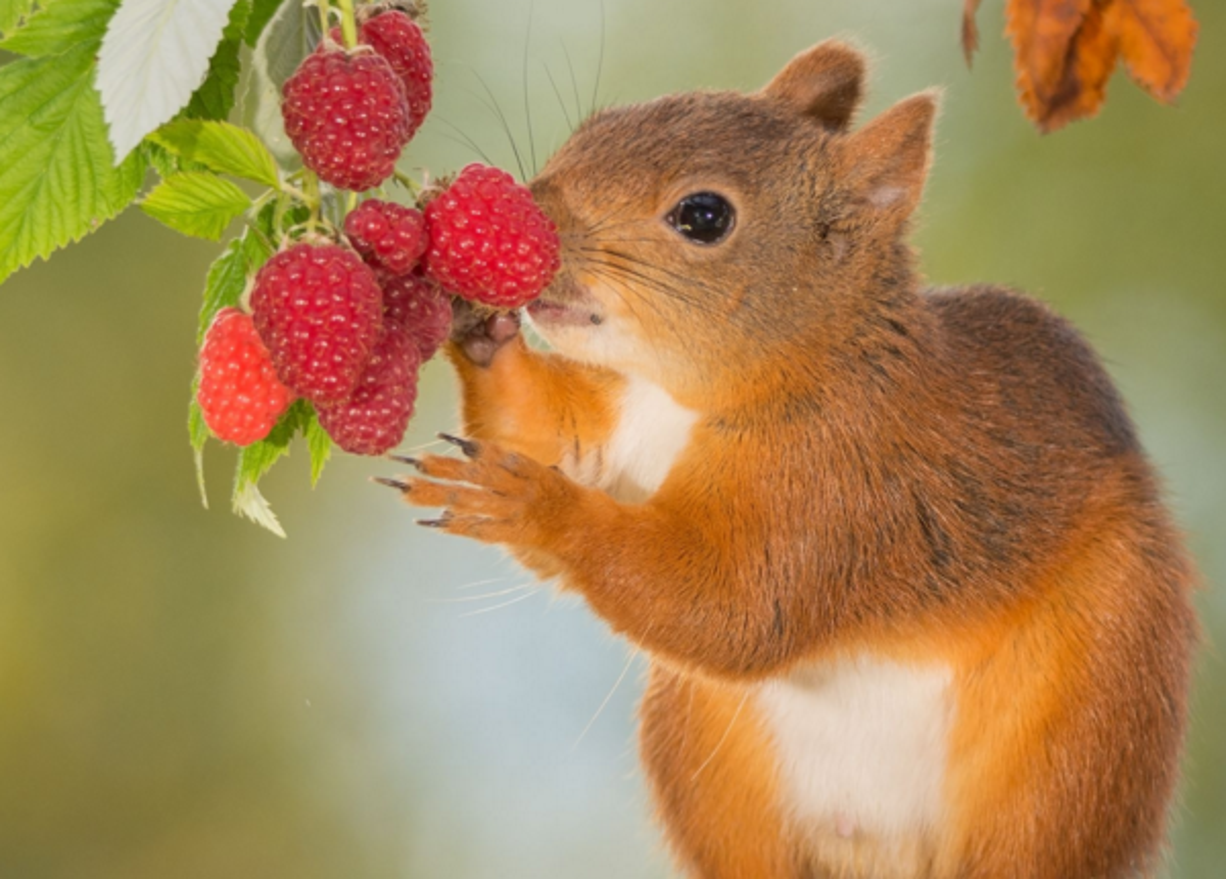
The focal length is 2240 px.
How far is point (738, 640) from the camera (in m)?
0.357
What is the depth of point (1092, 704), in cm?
37.7
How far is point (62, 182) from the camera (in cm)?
27.9
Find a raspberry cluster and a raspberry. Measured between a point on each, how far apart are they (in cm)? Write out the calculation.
Raspberry cluster: at (379, 258), depth ≈ 28.4 cm
Raspberry: at (317, 317), depth ≈ 26.4 cm
Gap in the image plane ≈ 1.0 cm
Depth gap = 28.4 - 26.4 = 2.0 cm
Distance = √(gap in the image plane² + depth gap²) = √(1.0² + 2.0²) = 2.2 cm
